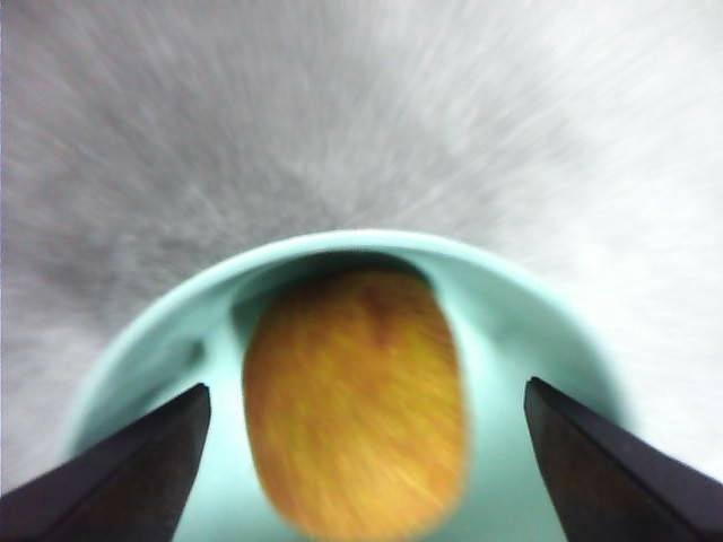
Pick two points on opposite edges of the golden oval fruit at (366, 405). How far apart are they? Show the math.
True size ≈ 5.2 cm
Edge pixels: (247, 424), (462, 391)
Size in pixels = √((462 − 247)² + (424 − 391)²) = 218 px
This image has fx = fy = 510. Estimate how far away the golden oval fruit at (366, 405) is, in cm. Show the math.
Depth = focal length × true size / size in pixels = 510 × 5.2 / 218 = 12.2 cm
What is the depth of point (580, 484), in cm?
9.6
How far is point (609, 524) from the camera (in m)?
0.087
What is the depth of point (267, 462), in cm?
12.1
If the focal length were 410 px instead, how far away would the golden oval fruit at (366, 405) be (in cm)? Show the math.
Depth = focal length × true size / size in pixels = 410 × 5.2 / 218 = 9.8 cm
